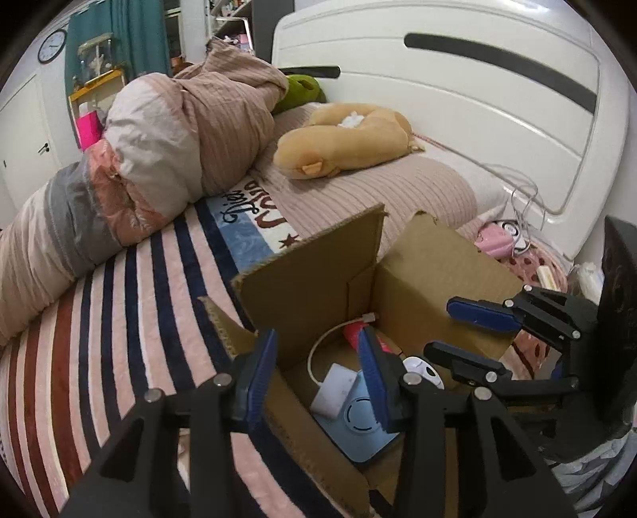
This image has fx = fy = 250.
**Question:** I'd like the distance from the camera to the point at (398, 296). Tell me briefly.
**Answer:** 23.3 centimeters, roughly.

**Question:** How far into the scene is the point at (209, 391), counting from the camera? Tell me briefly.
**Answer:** 6.7 centimeters, roughly.

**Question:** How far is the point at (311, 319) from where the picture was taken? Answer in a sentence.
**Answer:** The depth is 22.9 centimeters.

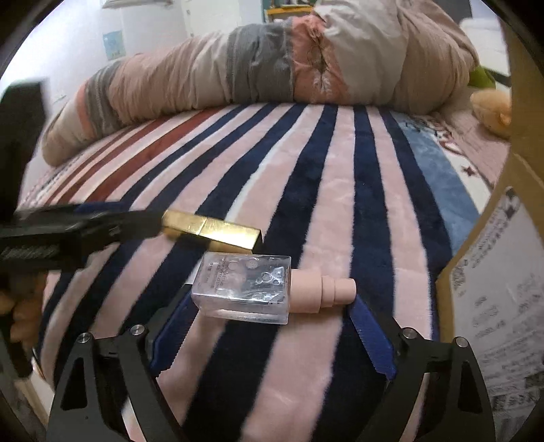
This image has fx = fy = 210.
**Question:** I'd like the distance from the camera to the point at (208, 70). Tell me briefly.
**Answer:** 36.7 centimeters, roughly.

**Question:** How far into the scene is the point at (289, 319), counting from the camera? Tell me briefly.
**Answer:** 11.6 centimeters, roughly.

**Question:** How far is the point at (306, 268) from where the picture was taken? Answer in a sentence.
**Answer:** The depth is 13.9 centimeters.

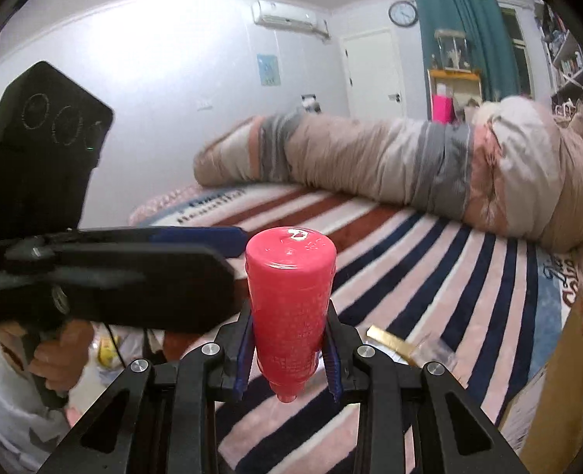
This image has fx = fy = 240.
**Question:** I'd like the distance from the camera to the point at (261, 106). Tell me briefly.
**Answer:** 237.1 centimeters, roughly.

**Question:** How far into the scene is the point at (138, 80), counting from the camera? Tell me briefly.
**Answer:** 147.2 centimeters, roughly.

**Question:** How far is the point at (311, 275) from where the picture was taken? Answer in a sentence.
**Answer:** The depth is 7.4 centimeters.

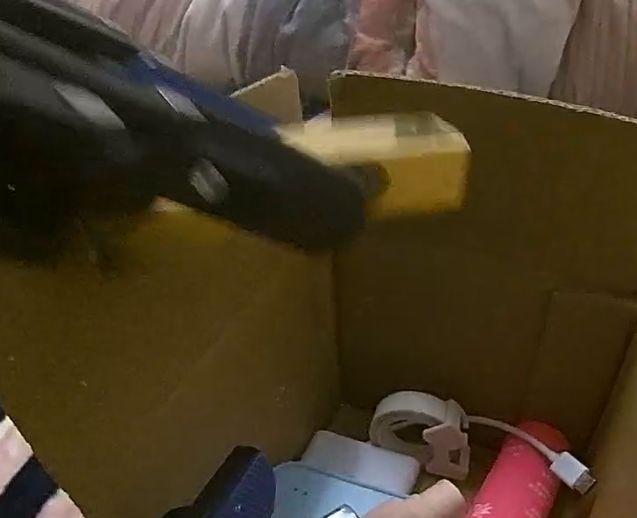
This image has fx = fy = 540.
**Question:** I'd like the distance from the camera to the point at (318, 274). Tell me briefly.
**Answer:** 23.4 centimeters, roughly.

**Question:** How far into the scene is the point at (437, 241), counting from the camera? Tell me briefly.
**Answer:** 20.6 centimeters, roughly.

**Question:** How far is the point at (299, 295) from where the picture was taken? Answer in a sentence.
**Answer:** The depth is 22.4 centimeters.

